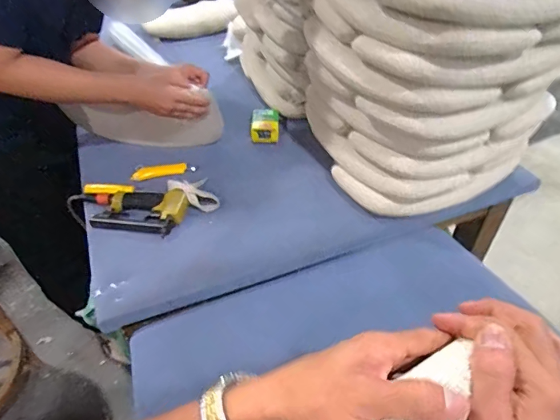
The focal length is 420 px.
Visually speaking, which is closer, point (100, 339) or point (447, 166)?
point (447, 166)

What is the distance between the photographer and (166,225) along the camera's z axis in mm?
925

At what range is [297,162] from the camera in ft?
3.732

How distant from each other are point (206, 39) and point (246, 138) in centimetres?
65.7

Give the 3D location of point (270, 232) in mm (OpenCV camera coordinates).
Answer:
(-22, 51, 948)

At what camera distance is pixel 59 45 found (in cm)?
104.5

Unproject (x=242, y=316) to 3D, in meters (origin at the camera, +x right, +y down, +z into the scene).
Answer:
(-0.077, 0.218, 0.864)

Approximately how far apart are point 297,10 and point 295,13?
0.047 feet

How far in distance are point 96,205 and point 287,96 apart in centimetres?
60.2

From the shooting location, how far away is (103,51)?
4.122 feet

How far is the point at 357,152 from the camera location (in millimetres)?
948

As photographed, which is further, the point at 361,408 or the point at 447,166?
the point at 447,166

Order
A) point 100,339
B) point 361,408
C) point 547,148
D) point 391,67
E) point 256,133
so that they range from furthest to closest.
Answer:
point 547,148, point 100,339, point 256,133, point 391,67, point 361,408

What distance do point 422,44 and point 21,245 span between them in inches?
49.96

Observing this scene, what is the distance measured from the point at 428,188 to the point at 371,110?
209 millimetres

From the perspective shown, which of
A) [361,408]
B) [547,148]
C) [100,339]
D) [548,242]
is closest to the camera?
[361,408]

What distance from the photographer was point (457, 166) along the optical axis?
888 mm

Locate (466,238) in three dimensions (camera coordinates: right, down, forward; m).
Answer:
(0.545, 0.085, 1.238)

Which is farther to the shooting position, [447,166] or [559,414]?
[447,166]

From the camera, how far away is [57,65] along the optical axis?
0.934m

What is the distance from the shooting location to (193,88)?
3.356 ft

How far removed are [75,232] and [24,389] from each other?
2.255ft

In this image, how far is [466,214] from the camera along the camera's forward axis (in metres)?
1.046
